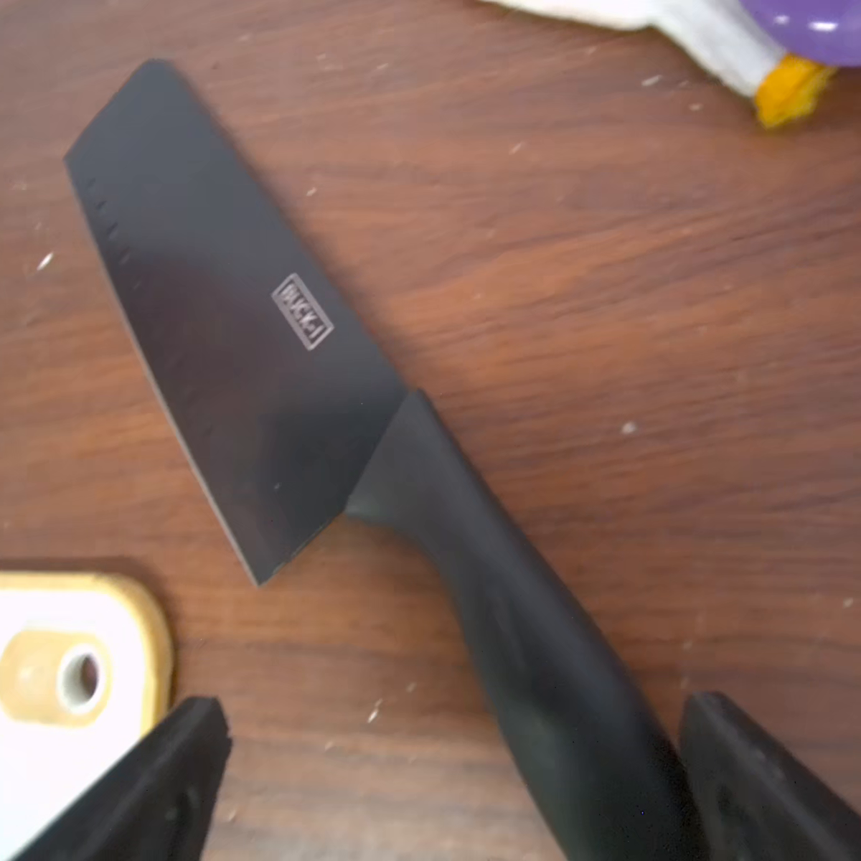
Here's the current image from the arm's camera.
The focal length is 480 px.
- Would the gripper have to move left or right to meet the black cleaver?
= left
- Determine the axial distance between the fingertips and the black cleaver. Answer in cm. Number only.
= 6.3
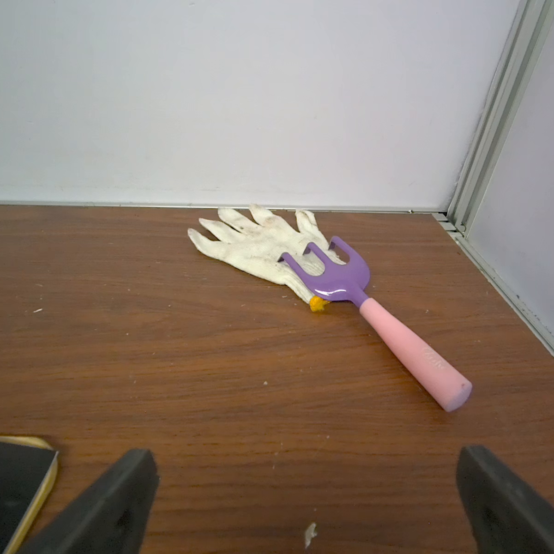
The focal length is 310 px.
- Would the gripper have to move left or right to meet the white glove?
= left
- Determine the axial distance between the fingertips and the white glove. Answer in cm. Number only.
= 28.9
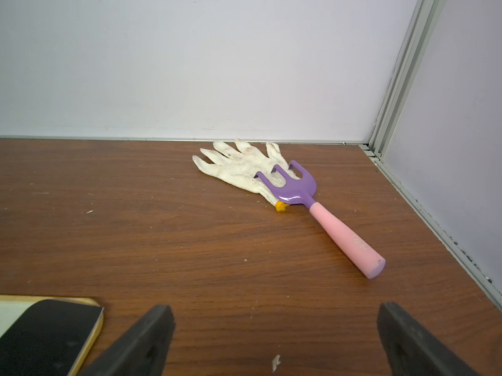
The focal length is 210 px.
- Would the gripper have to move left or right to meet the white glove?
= left
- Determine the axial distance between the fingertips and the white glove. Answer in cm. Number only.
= 29.2
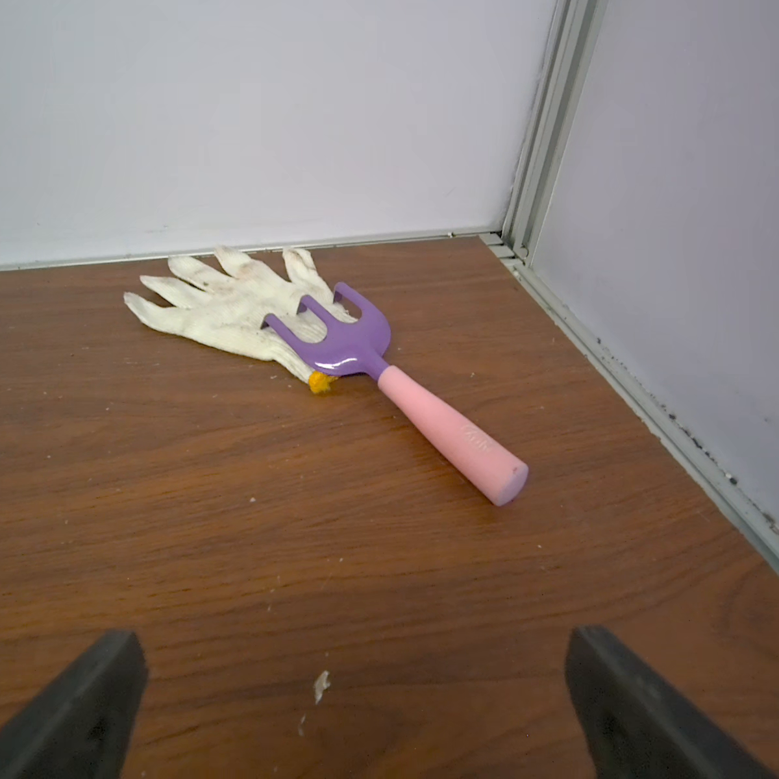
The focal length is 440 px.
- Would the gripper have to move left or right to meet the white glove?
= left
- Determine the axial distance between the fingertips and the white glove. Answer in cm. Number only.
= 29.0
